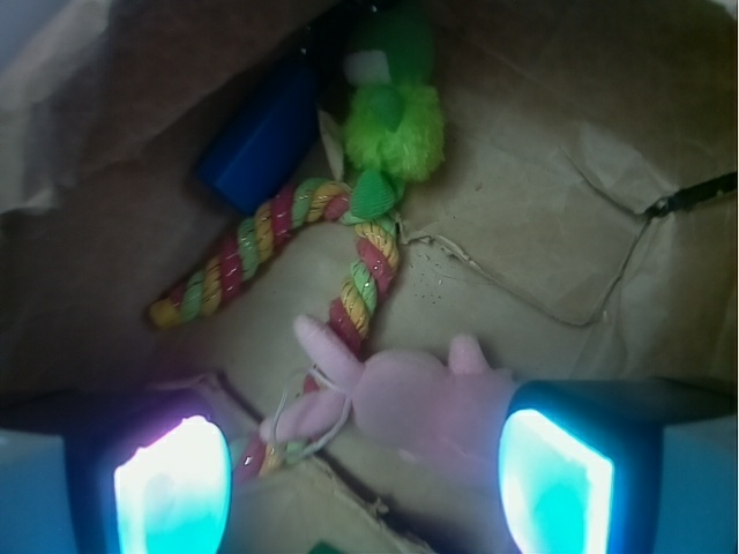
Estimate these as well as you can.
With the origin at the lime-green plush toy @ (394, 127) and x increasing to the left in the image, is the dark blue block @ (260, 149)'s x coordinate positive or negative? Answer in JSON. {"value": "positive"}
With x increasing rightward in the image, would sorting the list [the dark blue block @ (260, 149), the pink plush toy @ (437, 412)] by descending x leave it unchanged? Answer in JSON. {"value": "no"}
